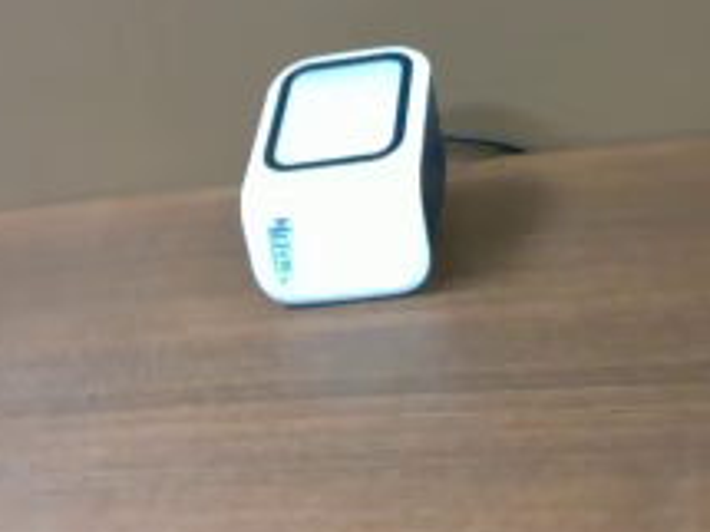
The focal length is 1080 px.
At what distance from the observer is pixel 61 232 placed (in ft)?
2.262

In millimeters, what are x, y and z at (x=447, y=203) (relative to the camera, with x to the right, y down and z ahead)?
(53, -35, 593)

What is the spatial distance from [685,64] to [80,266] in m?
0.362

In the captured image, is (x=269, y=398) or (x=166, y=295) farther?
(x=166, y=295)

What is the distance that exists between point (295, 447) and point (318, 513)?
4.4cm

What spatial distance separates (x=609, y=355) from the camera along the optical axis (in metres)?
0.435

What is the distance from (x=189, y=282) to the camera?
0.587 meters

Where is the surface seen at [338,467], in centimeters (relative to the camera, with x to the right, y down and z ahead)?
(-0.5, 7.6, 41.8)

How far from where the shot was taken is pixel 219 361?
50.8 centimetres

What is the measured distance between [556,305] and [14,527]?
0.238 metres

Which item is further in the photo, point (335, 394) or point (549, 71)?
point (549, 71)

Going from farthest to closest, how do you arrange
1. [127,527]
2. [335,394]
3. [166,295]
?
[166,295], [335,394], [127,527]

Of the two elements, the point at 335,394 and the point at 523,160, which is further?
the point at 523,160

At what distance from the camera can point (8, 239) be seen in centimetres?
69.9

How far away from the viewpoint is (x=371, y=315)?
1.671ft

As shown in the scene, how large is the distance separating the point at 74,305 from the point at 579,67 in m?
0.305

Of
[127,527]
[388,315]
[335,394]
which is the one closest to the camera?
[127,527]

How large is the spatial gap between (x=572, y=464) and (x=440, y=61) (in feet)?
0.983

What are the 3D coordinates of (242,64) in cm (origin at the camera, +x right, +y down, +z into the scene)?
(-6.5, -12.1, 64.8)

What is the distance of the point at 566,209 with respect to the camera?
0.554 m

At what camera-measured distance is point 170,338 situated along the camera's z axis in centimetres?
53.8

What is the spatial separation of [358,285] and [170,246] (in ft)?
0.513

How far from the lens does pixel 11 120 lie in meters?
0.711
